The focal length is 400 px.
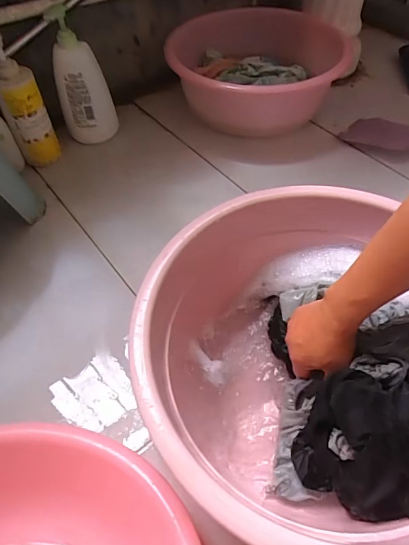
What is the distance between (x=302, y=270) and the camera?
55.6 centimetres

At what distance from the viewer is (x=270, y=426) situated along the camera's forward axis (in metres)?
0.523

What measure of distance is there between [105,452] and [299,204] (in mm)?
389

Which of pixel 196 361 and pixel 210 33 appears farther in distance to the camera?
pixel 210 33

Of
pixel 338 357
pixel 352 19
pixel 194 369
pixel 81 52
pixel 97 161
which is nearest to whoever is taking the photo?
pixel 338 357

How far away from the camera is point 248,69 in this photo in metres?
0.861

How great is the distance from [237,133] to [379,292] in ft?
1.885

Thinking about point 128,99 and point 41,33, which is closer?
point 41,33

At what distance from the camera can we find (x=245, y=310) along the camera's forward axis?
603 millimetres

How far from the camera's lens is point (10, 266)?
0.679 m

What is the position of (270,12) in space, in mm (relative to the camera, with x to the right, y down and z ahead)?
(154, -601, 919)

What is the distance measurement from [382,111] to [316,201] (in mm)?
535

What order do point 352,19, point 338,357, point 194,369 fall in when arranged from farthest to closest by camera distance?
point 352,19 > point 194,369 > point 338,357

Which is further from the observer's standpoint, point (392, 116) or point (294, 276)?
point (392, 116)

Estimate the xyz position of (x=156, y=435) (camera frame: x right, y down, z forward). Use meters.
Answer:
(-0.042, 0.144, 0.355)

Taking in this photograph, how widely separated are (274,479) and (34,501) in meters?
0.274

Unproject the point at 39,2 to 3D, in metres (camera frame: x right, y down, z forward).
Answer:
(-0.295, -0.484, 0.716)

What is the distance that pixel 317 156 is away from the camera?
0.822m

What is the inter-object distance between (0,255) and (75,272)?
135mm

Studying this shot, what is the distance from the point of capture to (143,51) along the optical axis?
94.2 cm

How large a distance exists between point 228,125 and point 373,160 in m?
0.311

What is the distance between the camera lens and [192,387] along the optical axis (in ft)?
1.698

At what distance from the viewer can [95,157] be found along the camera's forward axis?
0.837 m
